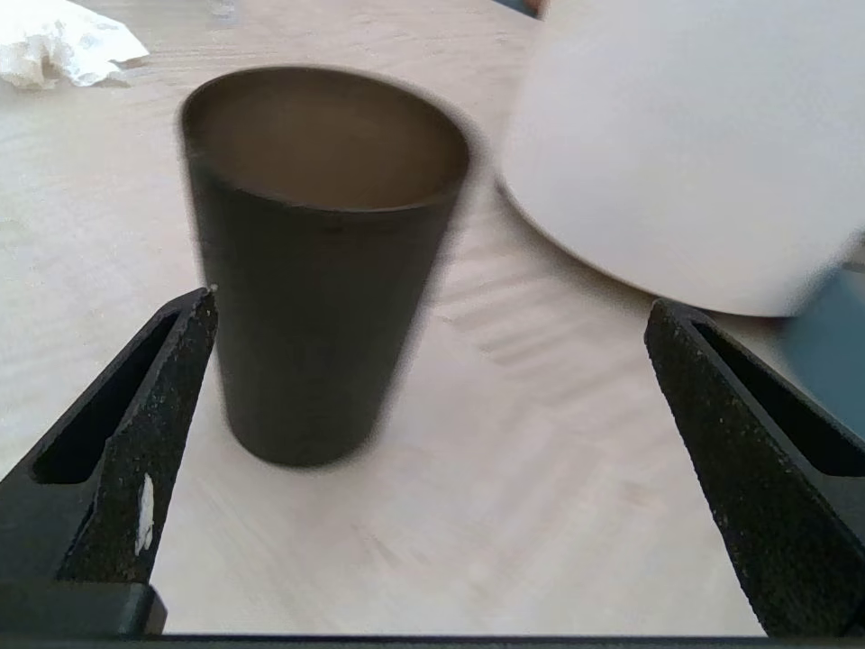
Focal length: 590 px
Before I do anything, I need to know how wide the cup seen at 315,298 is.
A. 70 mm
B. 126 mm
A. 70 mm
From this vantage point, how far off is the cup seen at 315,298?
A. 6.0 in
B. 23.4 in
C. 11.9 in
A. 6.0 in
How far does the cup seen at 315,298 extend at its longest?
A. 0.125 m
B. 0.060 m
A. 0.125 m
